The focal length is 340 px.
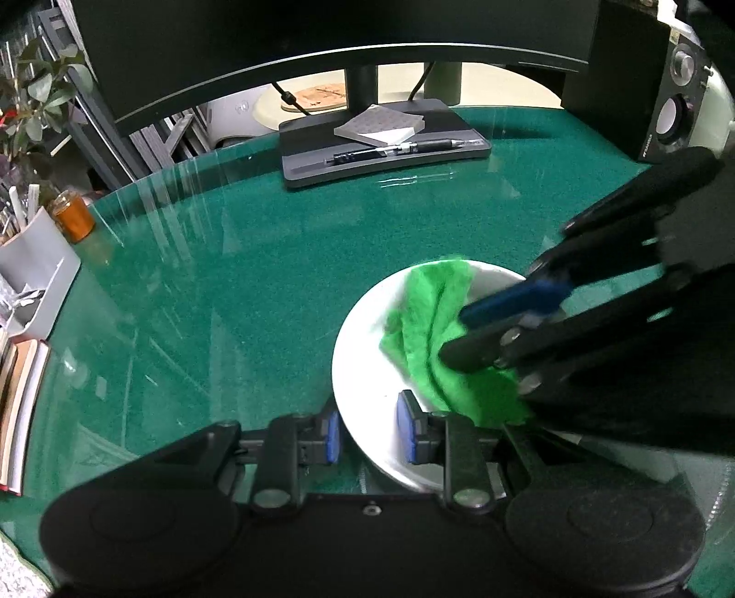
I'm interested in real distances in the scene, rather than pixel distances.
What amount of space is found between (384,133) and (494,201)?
14.6cm

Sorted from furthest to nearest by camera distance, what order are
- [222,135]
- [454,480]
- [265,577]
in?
[222,135] → [454,480] → [265,577]

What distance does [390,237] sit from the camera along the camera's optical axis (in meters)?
0.267

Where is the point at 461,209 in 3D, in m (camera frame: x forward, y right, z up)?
(0.284, 0.078, 0.096)

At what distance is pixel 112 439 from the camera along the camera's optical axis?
0.176 m

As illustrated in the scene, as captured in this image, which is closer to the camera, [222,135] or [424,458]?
[424,458]

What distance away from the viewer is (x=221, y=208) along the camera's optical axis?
0.316 metres

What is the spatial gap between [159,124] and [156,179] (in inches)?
44.86

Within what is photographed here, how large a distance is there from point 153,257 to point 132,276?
2.8 centimetres

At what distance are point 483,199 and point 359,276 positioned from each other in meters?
0.146

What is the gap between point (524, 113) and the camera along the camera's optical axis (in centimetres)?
43.3

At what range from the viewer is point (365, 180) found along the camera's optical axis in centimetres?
31.9

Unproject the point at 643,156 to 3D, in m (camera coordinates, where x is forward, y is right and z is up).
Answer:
(0.343, 0.400, 0.239)

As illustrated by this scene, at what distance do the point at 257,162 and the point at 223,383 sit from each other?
11.39 inches

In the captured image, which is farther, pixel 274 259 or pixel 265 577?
pixel 274 259

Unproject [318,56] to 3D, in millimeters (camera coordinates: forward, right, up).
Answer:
(246, -51, 243)

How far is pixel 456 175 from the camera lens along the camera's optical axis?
1.041 feet

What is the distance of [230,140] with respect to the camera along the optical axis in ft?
3.402

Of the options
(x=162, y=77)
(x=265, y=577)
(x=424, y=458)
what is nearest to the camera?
(x=265, y=577)

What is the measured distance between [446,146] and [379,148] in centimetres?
7.2

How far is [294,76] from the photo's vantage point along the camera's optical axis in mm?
258

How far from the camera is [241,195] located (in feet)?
1.070

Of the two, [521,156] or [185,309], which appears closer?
[185,309]
